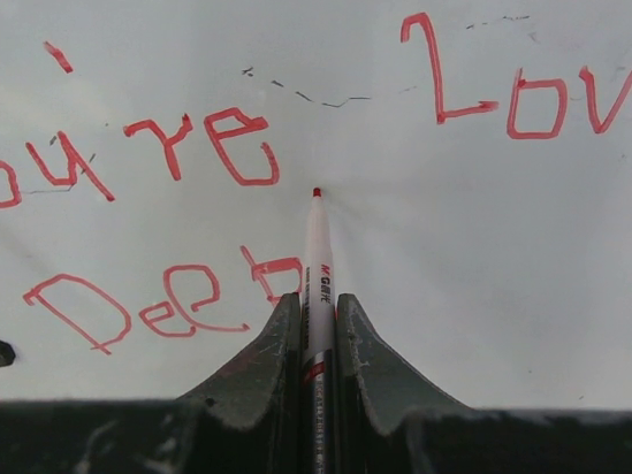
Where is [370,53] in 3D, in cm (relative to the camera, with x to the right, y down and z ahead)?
(1.7, -5.9, 15.9)

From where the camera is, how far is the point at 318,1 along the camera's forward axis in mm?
150

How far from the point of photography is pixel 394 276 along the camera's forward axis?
0.723 feet

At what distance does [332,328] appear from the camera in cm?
10.9

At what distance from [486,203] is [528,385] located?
13.6cm

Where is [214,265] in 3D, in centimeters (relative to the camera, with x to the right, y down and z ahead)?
(-4.3, 1.2, 21.6)

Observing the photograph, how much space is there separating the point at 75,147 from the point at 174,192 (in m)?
0.04

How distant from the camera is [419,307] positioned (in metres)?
0.23

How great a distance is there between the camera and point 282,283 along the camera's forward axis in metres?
0.22

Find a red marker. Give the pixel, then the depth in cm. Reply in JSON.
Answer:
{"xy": [317, 255], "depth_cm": 15.6}

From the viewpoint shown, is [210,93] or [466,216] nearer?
[210,93]

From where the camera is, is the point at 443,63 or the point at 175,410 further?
the point at 443,63

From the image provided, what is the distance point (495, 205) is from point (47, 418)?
0.19m

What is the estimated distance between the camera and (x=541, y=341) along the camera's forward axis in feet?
0.82

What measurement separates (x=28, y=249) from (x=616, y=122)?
23.6cm

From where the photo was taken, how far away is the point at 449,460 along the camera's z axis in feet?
0.10

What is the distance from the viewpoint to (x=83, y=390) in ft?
0.90

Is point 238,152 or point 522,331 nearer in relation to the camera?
point 238,152
